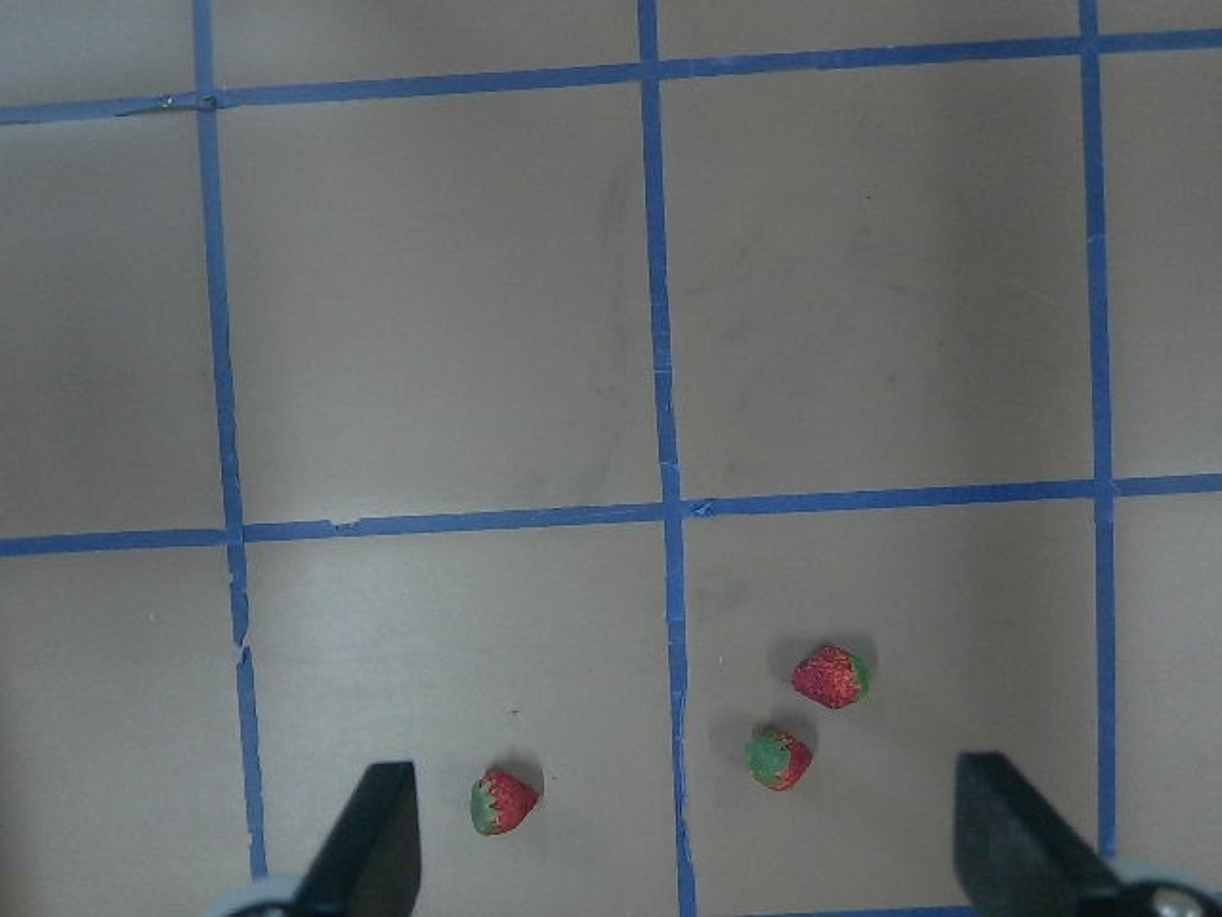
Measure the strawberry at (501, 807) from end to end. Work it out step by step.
Real size ≈ 3.2 cm
Endpoints: (471, 790), (523, 820)
Apparent size = √((523 − 471)² + (820 − 790)²) = 60 px
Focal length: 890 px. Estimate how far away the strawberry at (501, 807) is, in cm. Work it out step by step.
Distance = focal length × real size / apparent size = 890 × 3.2 / 60 = 47.5 cm
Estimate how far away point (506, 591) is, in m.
0.493
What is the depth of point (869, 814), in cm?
49.8
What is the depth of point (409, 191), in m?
0.478
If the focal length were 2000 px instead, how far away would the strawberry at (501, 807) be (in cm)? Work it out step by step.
Distance = focal length × real size / apparent size = 2000 × 3.2 / 60 = 106.7 cm
